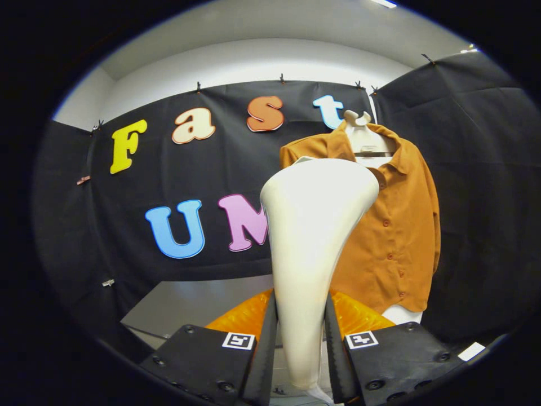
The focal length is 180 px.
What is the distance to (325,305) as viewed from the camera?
0.101 m

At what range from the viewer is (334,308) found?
91 millimetres

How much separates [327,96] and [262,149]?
579mm

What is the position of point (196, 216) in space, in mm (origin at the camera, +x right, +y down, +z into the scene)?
(-368, 71, 867)

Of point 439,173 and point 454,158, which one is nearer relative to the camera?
point 454,158

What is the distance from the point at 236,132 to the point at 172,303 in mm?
882

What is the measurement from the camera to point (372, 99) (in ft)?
3.283

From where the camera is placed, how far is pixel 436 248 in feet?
1.283

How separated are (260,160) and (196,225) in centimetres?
48.8

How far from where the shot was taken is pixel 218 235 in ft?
2.889

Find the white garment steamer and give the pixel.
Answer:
(311, 225)

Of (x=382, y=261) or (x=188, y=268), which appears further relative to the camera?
(x=188, y=268)

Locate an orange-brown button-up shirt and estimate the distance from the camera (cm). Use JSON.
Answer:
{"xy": [398, 225], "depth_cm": 37.4}

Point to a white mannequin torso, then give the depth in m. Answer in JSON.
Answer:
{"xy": [366, 137], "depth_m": 0.388}

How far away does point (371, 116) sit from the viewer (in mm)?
988

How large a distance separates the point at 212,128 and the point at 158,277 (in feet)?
3.214

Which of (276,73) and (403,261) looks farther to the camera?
(276,73)

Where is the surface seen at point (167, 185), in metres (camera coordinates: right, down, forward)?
(-0.538, -0.105, 0.844)

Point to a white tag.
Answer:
(471, 352)

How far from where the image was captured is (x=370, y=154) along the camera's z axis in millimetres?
379

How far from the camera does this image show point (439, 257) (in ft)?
2.043
